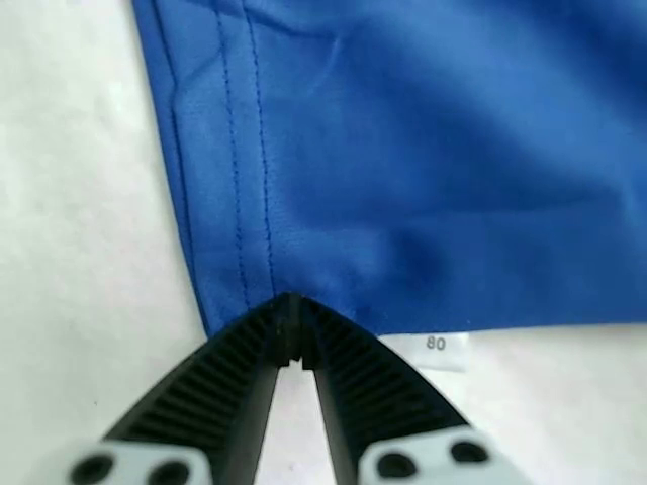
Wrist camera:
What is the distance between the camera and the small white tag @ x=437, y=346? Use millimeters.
Roughly 128 millimeters.
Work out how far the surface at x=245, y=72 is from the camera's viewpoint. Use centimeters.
It's about 12 centimeters away.
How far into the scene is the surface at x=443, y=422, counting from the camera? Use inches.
About 3 inches from the camera.
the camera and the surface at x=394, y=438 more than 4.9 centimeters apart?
yes
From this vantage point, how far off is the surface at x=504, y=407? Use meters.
Its depth is about 0.13 meters.
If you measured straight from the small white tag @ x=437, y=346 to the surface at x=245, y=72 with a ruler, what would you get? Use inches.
They're about 4 inches apart.
